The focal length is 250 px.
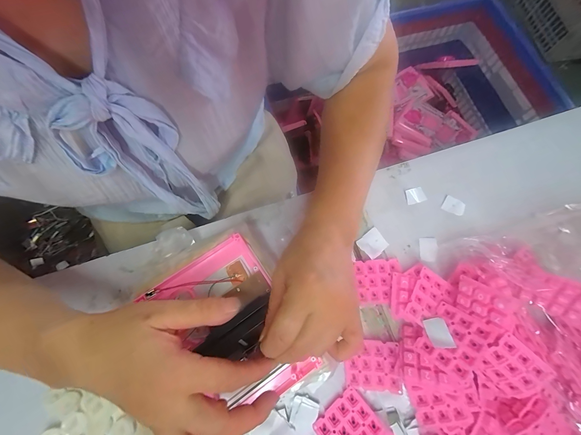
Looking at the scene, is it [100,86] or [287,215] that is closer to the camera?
[100,86]

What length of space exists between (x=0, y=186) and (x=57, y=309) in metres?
0.110

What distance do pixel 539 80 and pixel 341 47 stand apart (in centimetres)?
89.0

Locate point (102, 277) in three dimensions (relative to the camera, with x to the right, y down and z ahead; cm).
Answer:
(-23.0, 7.3, 31.0)

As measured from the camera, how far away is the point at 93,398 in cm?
27.2

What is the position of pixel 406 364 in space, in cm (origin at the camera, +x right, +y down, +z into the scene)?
(11.9, 15.1, 26.0)

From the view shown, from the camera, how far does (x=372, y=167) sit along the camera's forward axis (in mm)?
280

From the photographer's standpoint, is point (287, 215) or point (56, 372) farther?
point (287, 215)

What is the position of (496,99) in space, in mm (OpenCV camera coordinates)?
(704, -403, 868)

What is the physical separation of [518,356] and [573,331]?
0.378ft

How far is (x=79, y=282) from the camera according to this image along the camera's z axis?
11.93 inches

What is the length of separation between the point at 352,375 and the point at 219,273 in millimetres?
189

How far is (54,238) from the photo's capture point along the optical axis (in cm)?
62.7

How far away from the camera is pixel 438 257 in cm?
31.5

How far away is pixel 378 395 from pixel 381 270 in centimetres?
13.7

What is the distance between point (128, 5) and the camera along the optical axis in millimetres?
146

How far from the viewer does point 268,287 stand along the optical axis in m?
0.276

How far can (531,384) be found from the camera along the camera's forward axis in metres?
0.227

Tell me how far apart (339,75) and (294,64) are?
5.0 centimetres

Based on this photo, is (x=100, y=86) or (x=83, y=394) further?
(x=83, y=394)

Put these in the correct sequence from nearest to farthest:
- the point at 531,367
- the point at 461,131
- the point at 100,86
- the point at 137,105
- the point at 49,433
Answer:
the point at 100,86, the point at 137,105, the point at 531,367, the point at 49,433, the point at 461,131

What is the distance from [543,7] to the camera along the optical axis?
1227 mm

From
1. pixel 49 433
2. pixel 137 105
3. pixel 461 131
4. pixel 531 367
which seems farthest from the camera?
pixel 461 131
